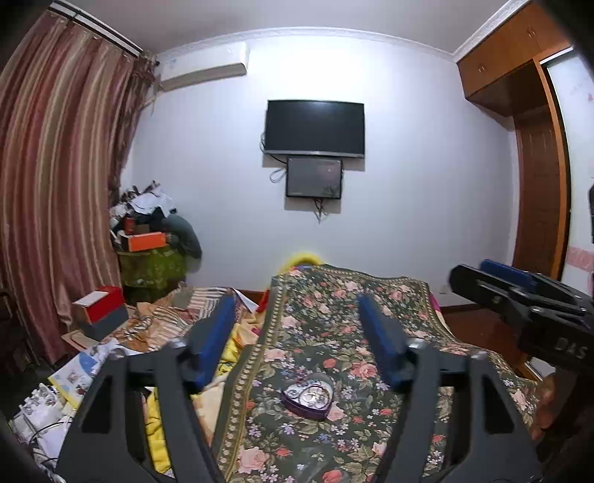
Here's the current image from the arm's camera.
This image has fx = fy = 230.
Find the depth of point 204,148.
[A] 96 cm [B] 34 cm [C] 57 cm [D] 160 cm
D
Find the distance between point 224,188 and the camera.
[A] 775 cm [B] 165 cm [C] 1679 cm [D] 358 cm
B
How far do you reckon point 372,200 is from point 403,125?
[A] 67 cm [B] 33 cm [C] 16 cm [D] 136 cm
A
